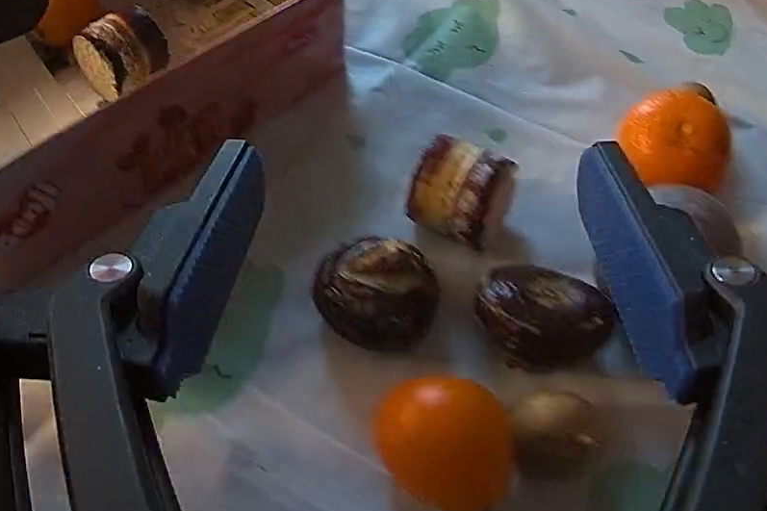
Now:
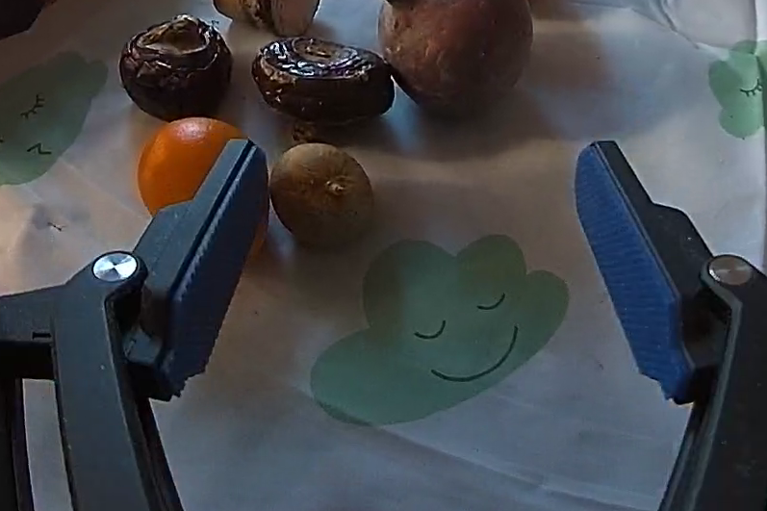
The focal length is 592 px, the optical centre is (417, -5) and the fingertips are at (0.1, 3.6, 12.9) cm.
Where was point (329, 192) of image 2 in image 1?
[580, 444]
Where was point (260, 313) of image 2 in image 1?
out of view
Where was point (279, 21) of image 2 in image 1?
[485, 241]
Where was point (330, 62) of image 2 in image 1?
[563, 306]
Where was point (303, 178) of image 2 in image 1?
[558, 435]
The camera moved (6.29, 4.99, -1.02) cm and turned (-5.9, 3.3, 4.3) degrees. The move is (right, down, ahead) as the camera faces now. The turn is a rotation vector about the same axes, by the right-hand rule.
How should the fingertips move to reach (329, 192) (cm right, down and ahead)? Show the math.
Match in image 1: (580, 444)
Lens distortion: too large to triangulate
Depth ≈ 13.6 cm
Right of the camera ≈ -2.1 cm
Down from the camera ≈ 4.8 cm
Offset = (right, down, depth) - fingertips = (-2.1, 4.8, 13.6) - (0.1, 3.6, 12.9) = (-2.2, 1.2, 0.7) cm
Between the fingers? maybe
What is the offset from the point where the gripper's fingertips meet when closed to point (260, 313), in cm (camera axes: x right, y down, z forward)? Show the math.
Match in image 1: out of view, so can't triangulate
Depth ≈ 12.7 cm
Right of the camera ≈ -3.9 cm
Down from the camera ≈ 7.8 cm
Offset = (right, down, depth) - fingertips = (-3.9, 7.8, 12.7) - (0.1, 3.6, 12.9) = (-4.0, 4.2, -0.2) cm
Between the fingers? no
